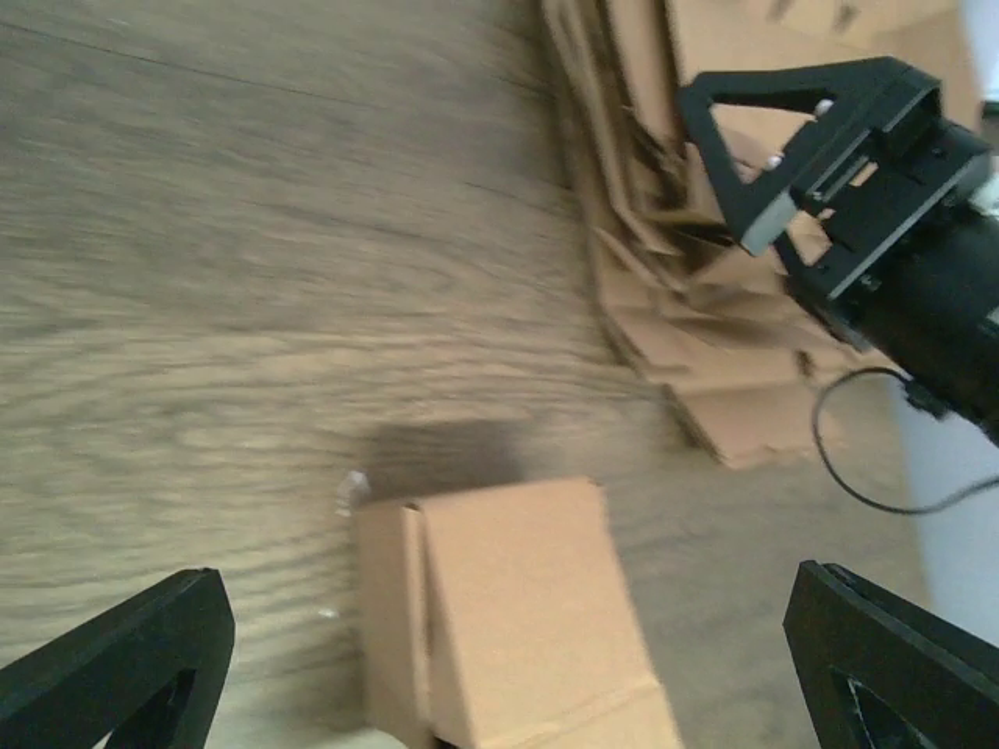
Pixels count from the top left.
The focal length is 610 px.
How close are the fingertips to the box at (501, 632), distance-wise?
Looks like 17.2 cm.
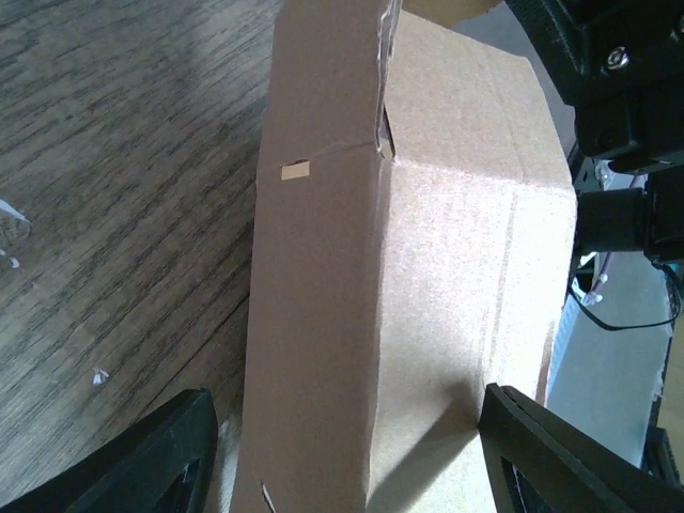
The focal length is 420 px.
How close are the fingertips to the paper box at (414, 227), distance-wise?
Looks like 4.5 cm.
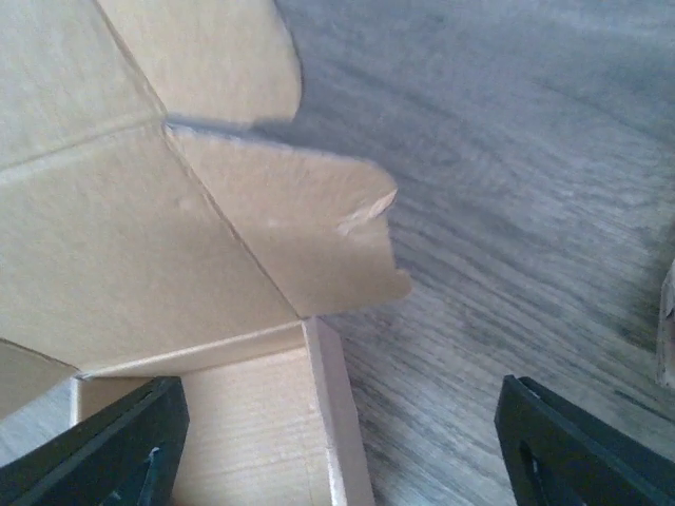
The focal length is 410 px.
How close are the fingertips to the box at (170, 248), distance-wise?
Looks like 6.3 cm.
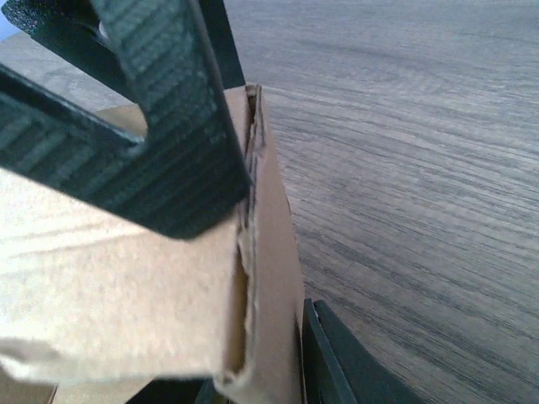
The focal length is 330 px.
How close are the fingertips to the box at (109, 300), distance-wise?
Looks like 5.4 cm.
